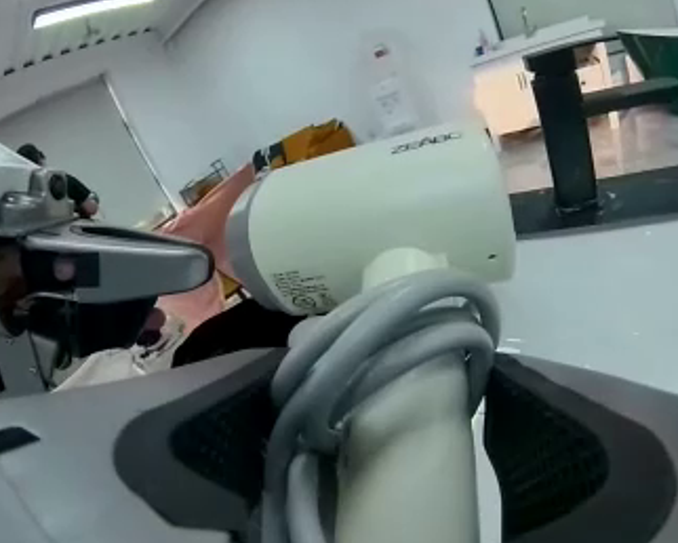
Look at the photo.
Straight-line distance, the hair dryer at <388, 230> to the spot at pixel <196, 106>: 5.14 m.
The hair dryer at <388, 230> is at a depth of 0.10 m.
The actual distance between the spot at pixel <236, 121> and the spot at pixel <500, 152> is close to 3.43 m.
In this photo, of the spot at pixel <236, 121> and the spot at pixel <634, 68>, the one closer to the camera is the spot at pixel <634, 68>.
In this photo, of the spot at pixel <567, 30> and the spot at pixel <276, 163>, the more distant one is the spot at pixel <276, 163>.
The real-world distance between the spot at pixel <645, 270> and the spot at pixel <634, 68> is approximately 2.89 m.
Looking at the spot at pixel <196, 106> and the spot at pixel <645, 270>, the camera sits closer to the spot at pixel <645, 270>.
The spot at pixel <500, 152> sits 2.24 m from the camera.
